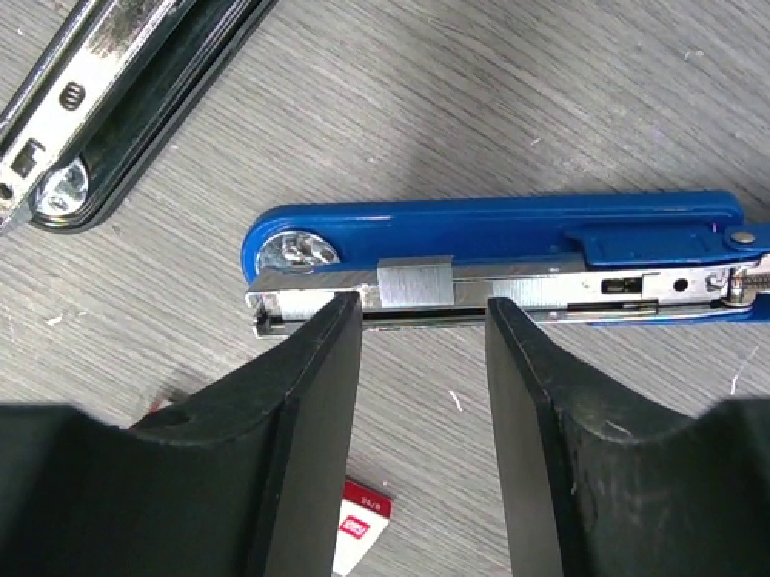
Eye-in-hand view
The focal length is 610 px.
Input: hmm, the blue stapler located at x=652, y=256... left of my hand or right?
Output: right
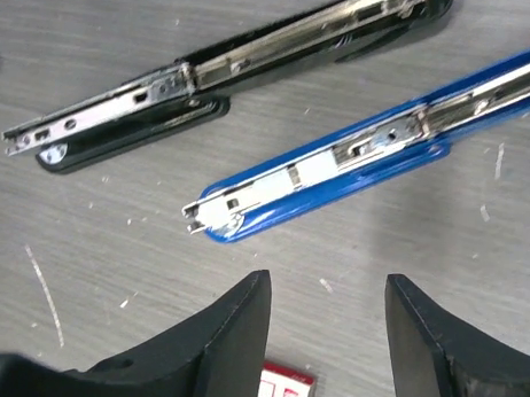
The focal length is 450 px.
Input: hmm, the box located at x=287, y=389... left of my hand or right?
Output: left
